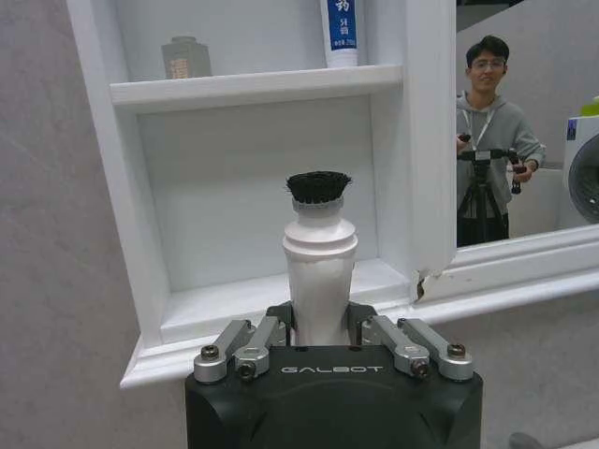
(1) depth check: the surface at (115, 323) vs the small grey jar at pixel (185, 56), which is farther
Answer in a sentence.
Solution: Of the surface at (115, 323) and the small grey jar at pixel (185, 56), the more distant from the viewpoint is the surface at (115, 323).
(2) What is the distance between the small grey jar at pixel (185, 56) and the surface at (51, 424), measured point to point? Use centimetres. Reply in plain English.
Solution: Straight-line distance, the small grey jar at pixel (185, 56) to the surface at (51, 424): 45.7 centimetres.
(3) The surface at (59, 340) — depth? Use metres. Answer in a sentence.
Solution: In this image, the depth of the surface at (59, 340) is roughly 0.425 metres.
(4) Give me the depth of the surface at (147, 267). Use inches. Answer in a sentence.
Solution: Measured from the camera, the surface at (147, 267) is 13.2 inches away.
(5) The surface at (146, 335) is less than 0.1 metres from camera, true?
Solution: No
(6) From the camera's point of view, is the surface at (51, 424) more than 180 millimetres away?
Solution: Yes
